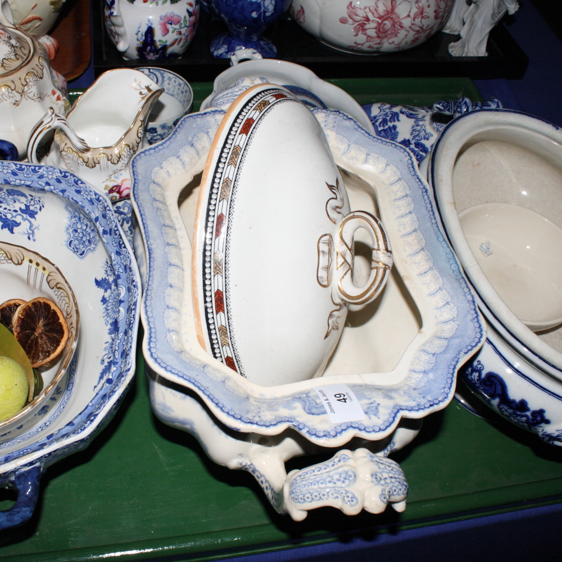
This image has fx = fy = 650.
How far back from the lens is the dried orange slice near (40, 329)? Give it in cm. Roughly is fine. 54cm
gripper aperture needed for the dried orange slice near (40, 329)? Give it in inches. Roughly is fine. 2in
